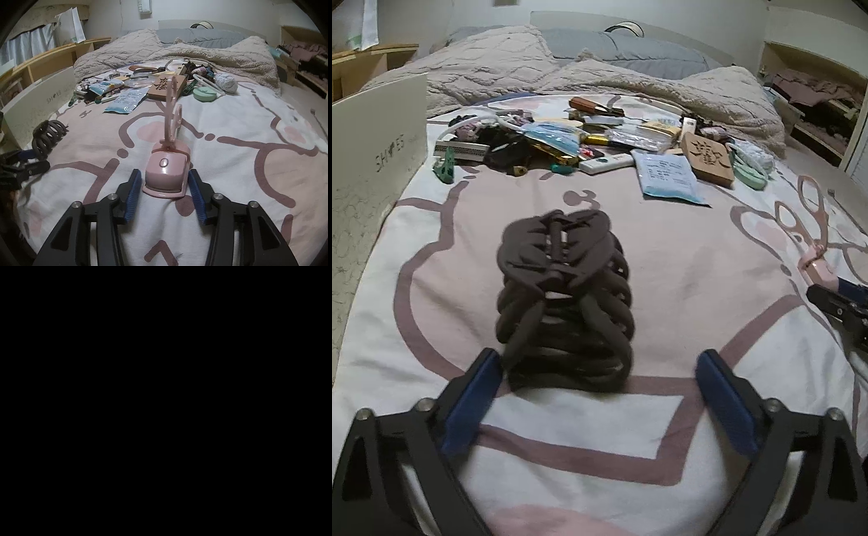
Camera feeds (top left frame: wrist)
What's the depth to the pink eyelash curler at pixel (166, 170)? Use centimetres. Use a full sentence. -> The range from the camera to the pink eyelash curler at pixel (166, 170) is 10.2 centimetres.
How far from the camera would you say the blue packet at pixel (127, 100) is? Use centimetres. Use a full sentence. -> From the viewpoint of this photo, the blue packet at pixel (127, 100) is 23.7 centimetres away.
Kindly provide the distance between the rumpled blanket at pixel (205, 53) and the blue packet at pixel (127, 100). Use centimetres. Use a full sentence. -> Measured point to point, the rumpled blanket at pixel (205, 53) and the blue packet at pixel (127, 100) are 42.3 centimetres apart.
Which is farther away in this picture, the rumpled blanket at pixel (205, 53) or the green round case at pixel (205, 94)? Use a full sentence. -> Given the rumpled blanket at pixel (205, 53) and the green round case at pixel (205, 94), the farther one from the lens is the rumpled blanket.
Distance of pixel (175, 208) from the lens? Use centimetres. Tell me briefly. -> Pixel (175, 208) lies at roughly 8.9 centimetres from the camera.
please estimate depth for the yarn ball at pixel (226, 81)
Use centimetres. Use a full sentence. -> In camera coordinates, the yarn ball at pixel (226, 81) has a depth of 23.1 centimetres.
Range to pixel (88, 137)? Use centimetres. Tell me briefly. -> From the lens, pixel (88, 137) is about 16.3 centimetres away.
